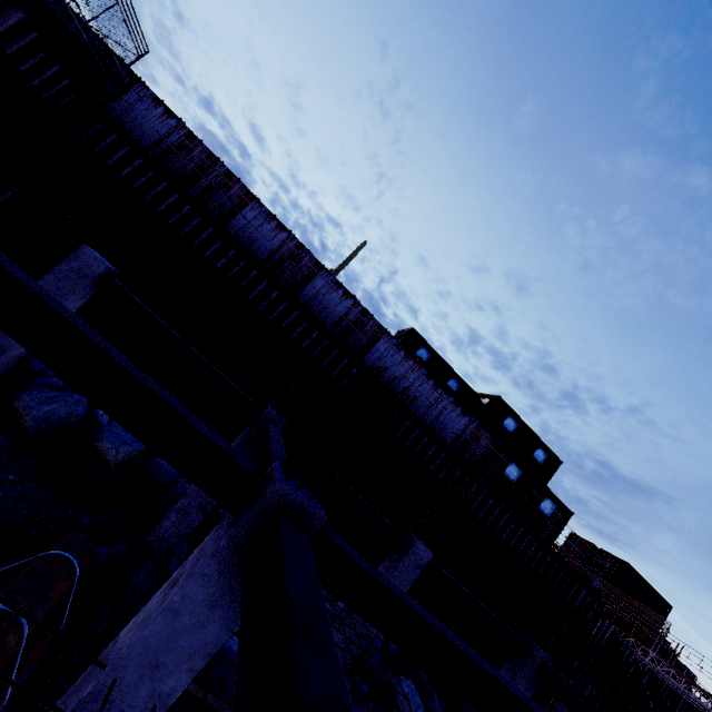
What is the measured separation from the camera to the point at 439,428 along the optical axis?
55.7 ft

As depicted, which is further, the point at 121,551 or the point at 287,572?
the point at 121,551

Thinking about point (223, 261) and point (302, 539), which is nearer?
point (302, 539)

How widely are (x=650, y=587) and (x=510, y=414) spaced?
22.7 m

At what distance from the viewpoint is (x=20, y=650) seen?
4.35 metres

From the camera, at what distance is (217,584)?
10.1 ft

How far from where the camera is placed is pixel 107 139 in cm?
1141

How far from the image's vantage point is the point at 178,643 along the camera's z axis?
299cm

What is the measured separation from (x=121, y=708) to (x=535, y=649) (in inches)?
439

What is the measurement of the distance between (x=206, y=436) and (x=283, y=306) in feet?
32.7

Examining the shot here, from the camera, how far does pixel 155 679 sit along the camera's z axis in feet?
9.64

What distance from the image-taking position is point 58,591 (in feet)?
16.8

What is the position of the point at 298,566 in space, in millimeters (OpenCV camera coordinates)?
(-373, 1373, 2318)

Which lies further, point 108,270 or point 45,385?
point 45,385

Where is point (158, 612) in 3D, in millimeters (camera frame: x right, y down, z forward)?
(-1647, 2138, 2969)

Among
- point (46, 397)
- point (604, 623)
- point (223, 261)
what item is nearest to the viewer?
point (46, 397)

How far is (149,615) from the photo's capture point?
10.1ft

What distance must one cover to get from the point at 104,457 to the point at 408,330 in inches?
686

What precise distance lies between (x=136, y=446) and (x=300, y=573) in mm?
7704

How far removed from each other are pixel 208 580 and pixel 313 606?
1.55 meters

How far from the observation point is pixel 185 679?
300 cm

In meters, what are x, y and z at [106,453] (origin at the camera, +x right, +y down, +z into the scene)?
(-5.50, 2.14, 7.84)

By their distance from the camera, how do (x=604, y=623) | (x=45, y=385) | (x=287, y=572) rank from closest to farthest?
(x=287, y=572) → (x=45, y=385) → (x=604, y=623)
